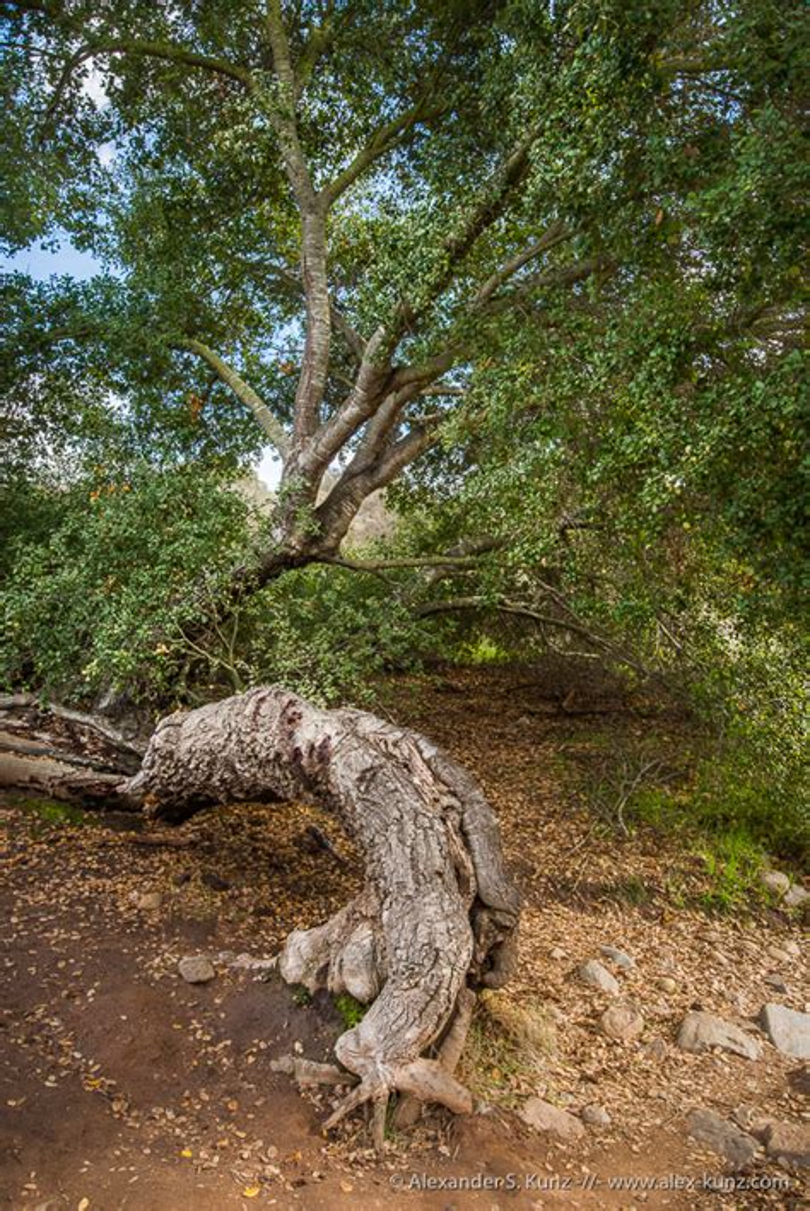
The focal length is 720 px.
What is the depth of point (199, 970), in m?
3.633
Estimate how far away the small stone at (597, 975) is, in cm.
422.3
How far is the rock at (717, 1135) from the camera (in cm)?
301.2
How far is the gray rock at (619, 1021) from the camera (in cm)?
380.9
